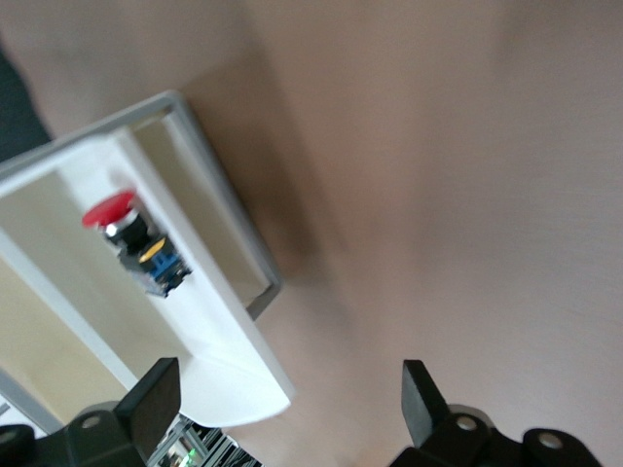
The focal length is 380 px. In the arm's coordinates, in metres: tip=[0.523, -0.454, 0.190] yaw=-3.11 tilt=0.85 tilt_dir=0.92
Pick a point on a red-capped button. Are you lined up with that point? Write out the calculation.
Red-capped button: pixel (115, 206)
Where the gripper would land if it went straight down: (450, 179)
Gap right in the image ≈ -0.214 m
Gap up in the image ≈ -0.021 m
Image right, in the arm's axes = (cos(yaw), sin(yaw)) = (cos(-3.11), sin(-3.11)) = (-1.000, -0.032)
Image up, in the arm's axes = (-sin(yaw), cos(yaw)) = (0.032, -1.000)
Move = gap right × image right + gap up × image up = -0.214 × (-1.000, -0.032) + (-0.021) × (0.032, -1.000) = (0.213, 0.028) m
Target = tip + move = (0.523, -0.454) + (0.213, 0.028) = (0.736, -0.426) m
Length of the move = √(0.213² + 0.028²) = 0.215 m
Lined up (within 0.02 m)? 0.215 ≥ 0.02, so no
